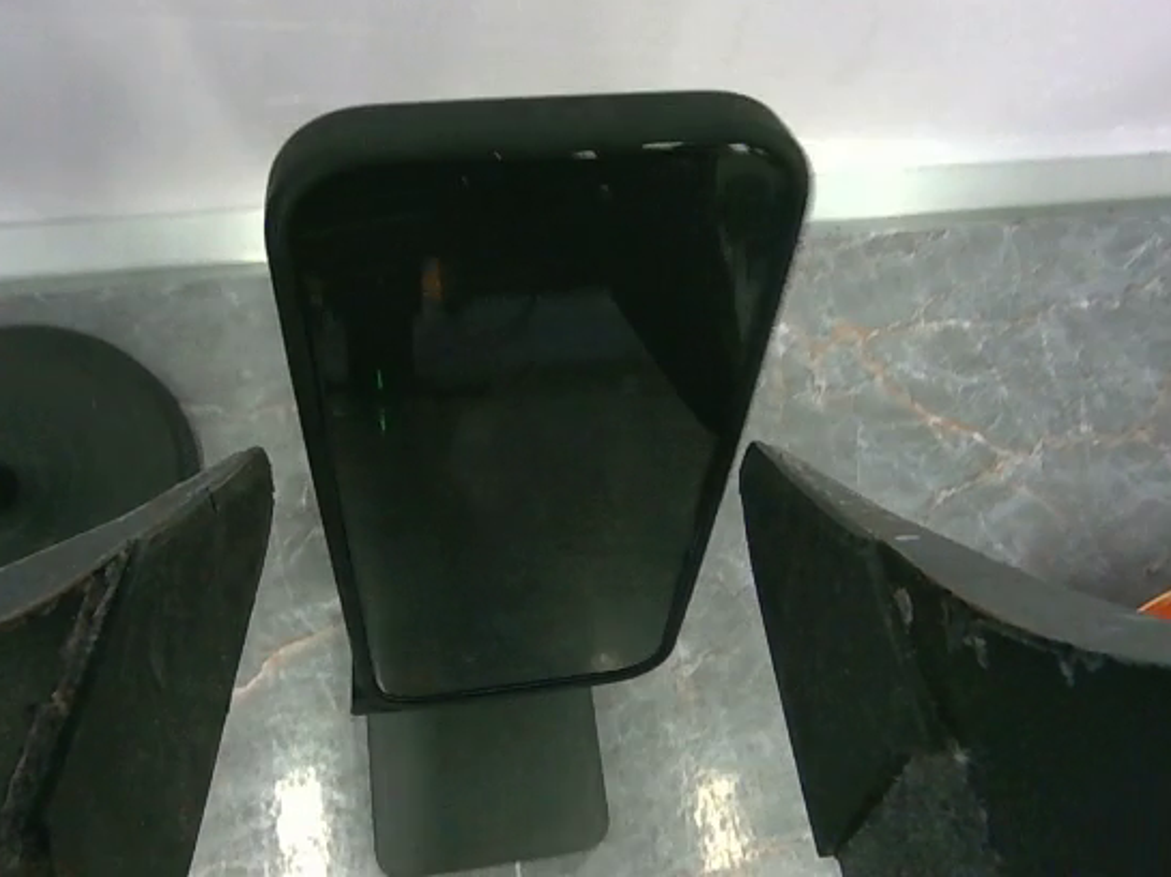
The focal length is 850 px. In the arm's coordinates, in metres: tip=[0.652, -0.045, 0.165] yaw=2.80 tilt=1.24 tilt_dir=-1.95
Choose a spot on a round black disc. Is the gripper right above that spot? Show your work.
Round black disc: pixel (22, 424)
Where the gripper would land: (508, 469)
Gap right in the picture ≈ -0.143 m
Gap up in the picture ≈ 0.040 m
Picture right, in the arm's axes = (cos(yaw), sin(yaw)) = (cos(2.80), sin(2.80)) = (-0.942, 0.335)
Picture up, in the arm's axes = (-sin(yaw), cos(yaw)) = (-0.335, -0.942)
Move = gap right × picture right + gap up × picture up = -0.143 × (-0.942, 0.335) + 0.040 × (-0.335, -0.942) = (0.121, -0.086) m
New position = tip + move = (0.652, -0.045) + (0.121, -0.086) = (0.773, -0.131) m
Distance to move = √(0.121² + (-0.086)²) = 0.148 m
Lined up (within 0.02 m)? 0.148 ≥ 0.02, so no
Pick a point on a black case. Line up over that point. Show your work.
Black case: pixel (536, 424)
Where the gripper would land: (508, 469)
Gap right in the picture ≈ 0.002 m
Gap up in the picture ≈ 0.002 m
Picture right, in the arm's axes = (cos(yaw), sin(yaw)) = (cos(2.80), sin(2.80)) = (-0.942, 0.335)
Picture up, in the arm's axes = (-sin(yaw), cos(yaw)) = (-0.335, -0.942)
Move = gap right × picture right + gap up × picture up = 0.002 × (-0.942, 0.335) + 0.002 × (-0.335, -0.942) = (-0.003, -0.001) m
New position = tip + move = (0.652, -0.045) + (-0.003, -0.001) = (0.649, -0.046) m
Distance to move = √((-0.003)² + (-0.001)²) = 0.003 m
Lined up before moving (within 0.02 m)? 0.003 < 0.02, so yes
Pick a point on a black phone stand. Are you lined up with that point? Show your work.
Black phone stand: pixel (484, 789)
Where the gripper would land: (508, 469)
Gap right in the picture ≈ 0.004 m
Gap up in the picture ≈ -0.066 m
Picture right, in the arm's axes = (cos(yaw), sin(yaw)) = (cos(2.80), sin(2.80)) = (-0.942, 0.335)
Picture up, in the arm's axes = (-sin(yaw), cos(yaw)) = (-0.335, -0.942)
Move = gap right × picture right + gap up × picture up = 0.004 × (-0.942, 0.335) + (-0.066) × (-0.335, -0.942) = (0.018, 0.064) m
New position = tip + move = (0.652, -0.045) + (0.018, 0.064) = (0.670, 0.019) m
Distance to move = √(0.018² + 0.064²) = 0.066 m
Lined up (within 0.02 m)? 0.066 ≥ 0.02, so no
